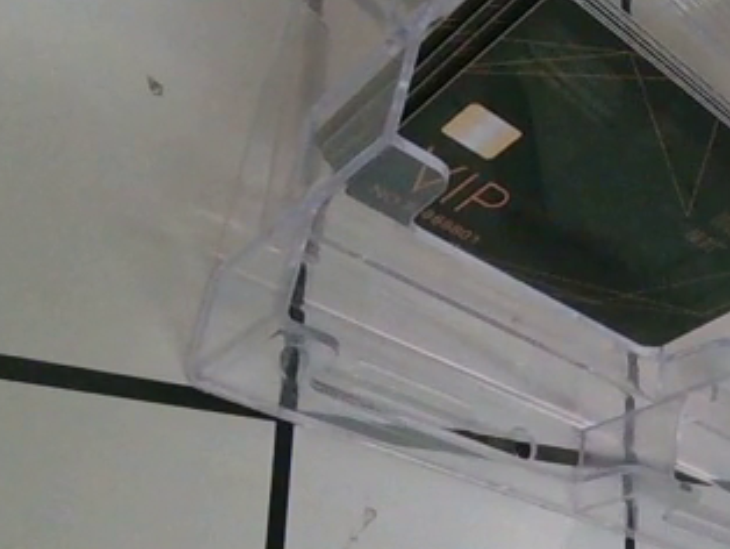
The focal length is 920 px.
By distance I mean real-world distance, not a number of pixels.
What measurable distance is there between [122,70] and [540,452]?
120 millimetres

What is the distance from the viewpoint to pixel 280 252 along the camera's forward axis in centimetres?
18.5

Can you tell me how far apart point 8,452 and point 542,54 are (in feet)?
0.337

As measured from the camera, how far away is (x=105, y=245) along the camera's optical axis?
16.6 centimetres

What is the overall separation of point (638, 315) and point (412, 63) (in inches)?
3.21

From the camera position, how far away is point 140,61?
0.583 feet

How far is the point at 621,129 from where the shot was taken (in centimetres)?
15.3

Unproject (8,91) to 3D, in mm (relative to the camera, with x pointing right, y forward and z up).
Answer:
(-58, 163, 30)

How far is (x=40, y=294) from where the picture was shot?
15.7cm

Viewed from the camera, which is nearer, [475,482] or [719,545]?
[475,482]

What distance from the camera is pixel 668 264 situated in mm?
181

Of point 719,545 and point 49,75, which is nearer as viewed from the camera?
point 49,75

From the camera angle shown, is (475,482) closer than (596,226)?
No

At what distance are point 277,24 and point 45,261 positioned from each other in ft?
0.234

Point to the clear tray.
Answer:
[445,382]

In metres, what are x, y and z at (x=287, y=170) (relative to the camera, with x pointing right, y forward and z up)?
(-0.015, 0.190, 0.020)

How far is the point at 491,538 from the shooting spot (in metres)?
0.197

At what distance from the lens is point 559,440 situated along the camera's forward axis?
0.705 feet
